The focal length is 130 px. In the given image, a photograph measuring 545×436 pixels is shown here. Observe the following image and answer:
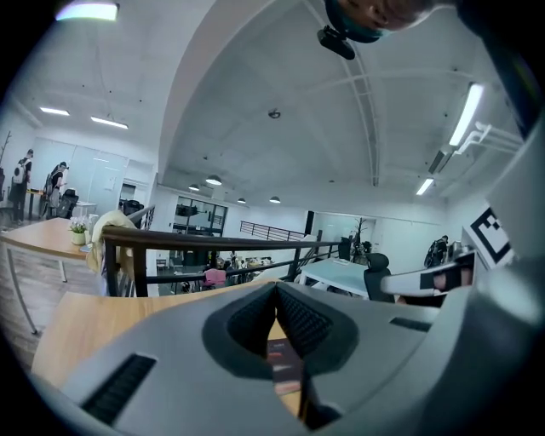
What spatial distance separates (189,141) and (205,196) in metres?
3.293

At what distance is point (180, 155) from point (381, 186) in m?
8.032

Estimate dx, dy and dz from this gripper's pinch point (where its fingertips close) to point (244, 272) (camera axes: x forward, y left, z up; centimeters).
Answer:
(78.7, 21.2, -34.5)

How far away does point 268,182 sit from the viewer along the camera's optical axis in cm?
615.4

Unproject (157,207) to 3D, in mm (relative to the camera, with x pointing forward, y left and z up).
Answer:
(4684, 5268, 509)

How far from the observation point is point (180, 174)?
203.91 inches

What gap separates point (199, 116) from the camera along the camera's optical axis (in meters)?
2.419

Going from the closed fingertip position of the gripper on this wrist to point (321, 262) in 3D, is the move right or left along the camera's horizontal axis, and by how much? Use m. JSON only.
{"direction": "right", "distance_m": 0.662}

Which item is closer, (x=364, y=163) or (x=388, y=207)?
(x=364, y=163)

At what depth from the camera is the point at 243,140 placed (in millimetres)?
3340

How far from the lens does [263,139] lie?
3221 millimetres

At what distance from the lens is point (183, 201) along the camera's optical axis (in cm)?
573.6

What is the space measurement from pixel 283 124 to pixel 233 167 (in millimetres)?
3124

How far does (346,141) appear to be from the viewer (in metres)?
2.653

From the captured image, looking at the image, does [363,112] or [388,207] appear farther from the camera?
[388,207]

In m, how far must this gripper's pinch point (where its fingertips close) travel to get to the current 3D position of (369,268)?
1.183

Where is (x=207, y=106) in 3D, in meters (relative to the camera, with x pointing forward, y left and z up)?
(2.124, 1.450, 2.516)

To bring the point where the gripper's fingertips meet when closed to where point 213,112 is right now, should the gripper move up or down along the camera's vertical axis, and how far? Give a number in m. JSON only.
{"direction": "up", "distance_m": 2.535}

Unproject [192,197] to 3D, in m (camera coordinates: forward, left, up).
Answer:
(5.967, 4.111, 1.106)

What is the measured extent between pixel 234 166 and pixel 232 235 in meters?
3.965

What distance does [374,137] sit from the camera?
2049 millimetres

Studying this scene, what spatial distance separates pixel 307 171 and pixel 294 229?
9.506ft

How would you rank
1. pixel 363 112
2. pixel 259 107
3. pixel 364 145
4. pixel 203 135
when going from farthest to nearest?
pixel 203 135, pixel 364 145, pixel 259 107, pixel 363 112

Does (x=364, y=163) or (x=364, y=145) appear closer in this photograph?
(x=364, y=145)

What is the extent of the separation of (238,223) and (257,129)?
5.542 meters

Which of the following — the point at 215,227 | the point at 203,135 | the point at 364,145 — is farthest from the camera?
the point at 215,227

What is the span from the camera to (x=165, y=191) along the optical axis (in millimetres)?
4931
